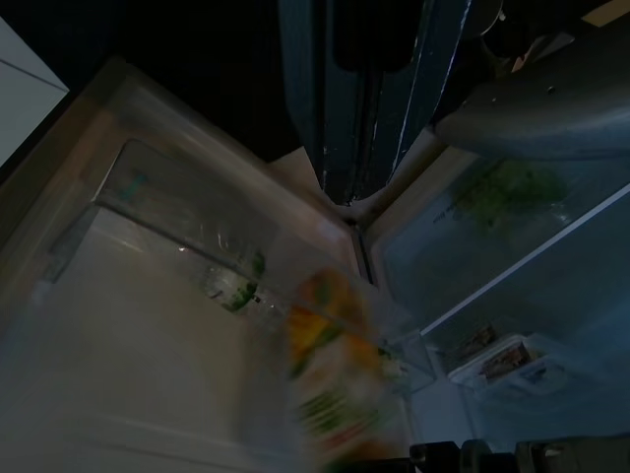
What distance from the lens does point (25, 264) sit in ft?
0.969

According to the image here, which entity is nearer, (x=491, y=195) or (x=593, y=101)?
(x=593, y=101)

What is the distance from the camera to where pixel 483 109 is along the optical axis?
369 mm

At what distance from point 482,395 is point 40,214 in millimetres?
656

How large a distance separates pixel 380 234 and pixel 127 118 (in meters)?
0.494

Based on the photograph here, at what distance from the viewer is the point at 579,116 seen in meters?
0.294

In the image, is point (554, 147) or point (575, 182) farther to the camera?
point (575, 182)

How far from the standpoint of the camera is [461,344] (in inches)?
25.46

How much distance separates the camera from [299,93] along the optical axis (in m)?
0.072

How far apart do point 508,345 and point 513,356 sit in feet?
0.058

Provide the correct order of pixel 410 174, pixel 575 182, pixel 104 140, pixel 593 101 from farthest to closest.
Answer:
pixel 410 174 > pixel 575 182 > pixel 104 140 > pixel 593 101

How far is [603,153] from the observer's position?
302mm

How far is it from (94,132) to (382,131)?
41.6cm

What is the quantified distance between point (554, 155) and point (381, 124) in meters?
0.322

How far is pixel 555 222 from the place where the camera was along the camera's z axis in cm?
52.4

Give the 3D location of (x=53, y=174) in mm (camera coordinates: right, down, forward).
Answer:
(-236, -59, 338)

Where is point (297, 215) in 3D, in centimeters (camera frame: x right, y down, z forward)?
(-3.6, -4.6, 68.1)

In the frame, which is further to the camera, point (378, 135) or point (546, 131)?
point (546, 131)

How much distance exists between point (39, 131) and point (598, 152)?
1.602 feet

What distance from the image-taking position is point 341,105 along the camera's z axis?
0.073 meters

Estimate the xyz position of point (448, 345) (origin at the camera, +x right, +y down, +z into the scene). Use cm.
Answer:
(22.3, 17.8, 65.9)

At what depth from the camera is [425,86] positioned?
7.0 centimetres

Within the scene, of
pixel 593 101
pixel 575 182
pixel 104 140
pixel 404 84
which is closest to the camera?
pixel 404 84
